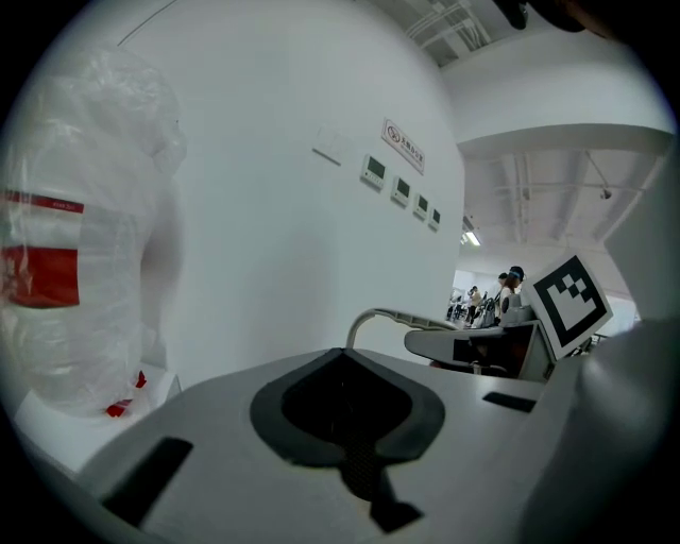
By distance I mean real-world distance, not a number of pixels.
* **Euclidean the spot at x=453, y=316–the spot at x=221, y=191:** 661.3 cm
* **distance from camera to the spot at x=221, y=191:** 26.1 cm
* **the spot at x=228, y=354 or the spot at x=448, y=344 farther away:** the spot at x=228, y=354
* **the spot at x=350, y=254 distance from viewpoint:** 44.3 cm
